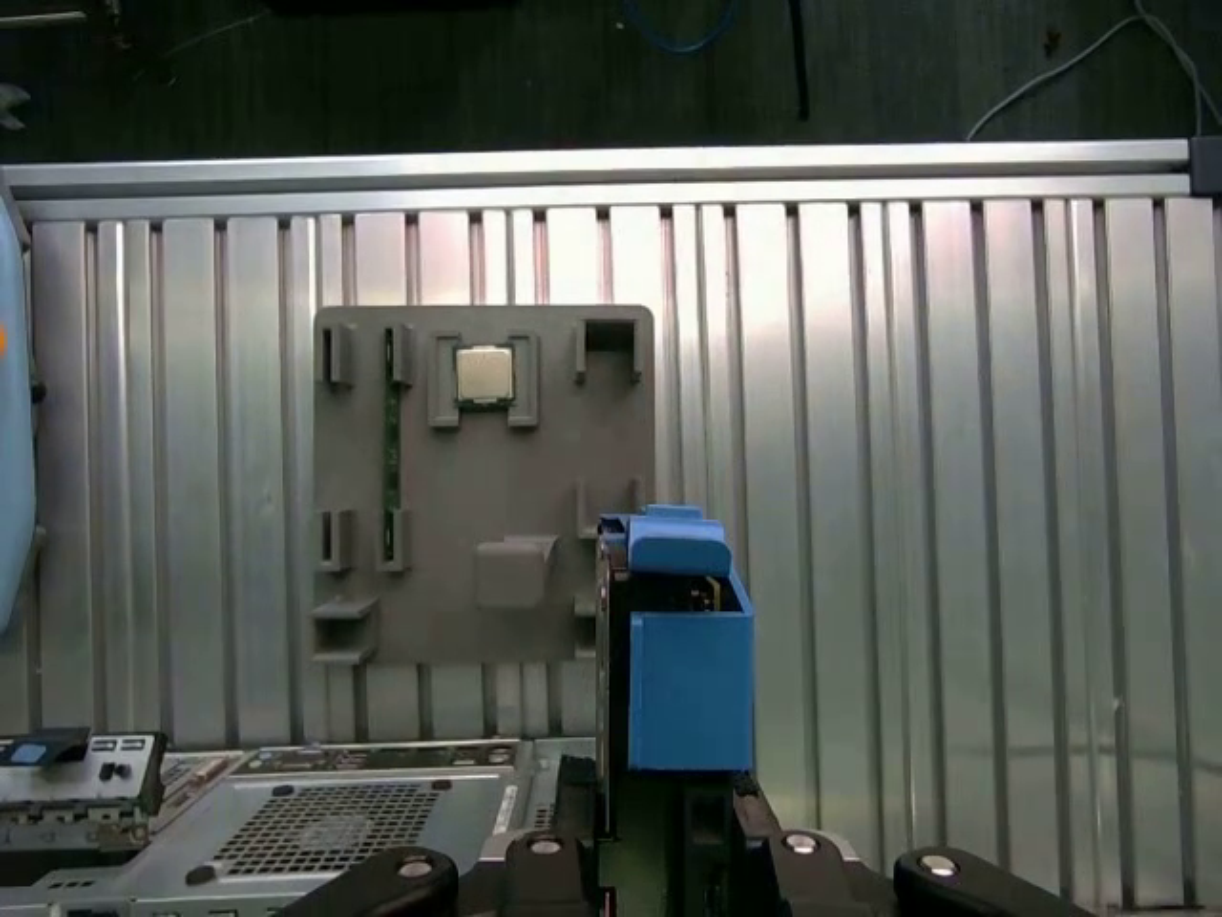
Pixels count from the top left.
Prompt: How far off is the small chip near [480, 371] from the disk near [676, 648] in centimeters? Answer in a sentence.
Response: The Euclidean distance from the disk to the small chip measures 34.6 cm.

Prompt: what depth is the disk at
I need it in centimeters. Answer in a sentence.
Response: From the lens, the disk is about 12.0 cm away.

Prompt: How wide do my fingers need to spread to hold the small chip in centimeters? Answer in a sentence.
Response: The true width of the small chip is 3.3 cm.

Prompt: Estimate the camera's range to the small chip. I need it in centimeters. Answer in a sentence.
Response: Relative to the camera, the small chip sits at a depth of 44.4 cm.

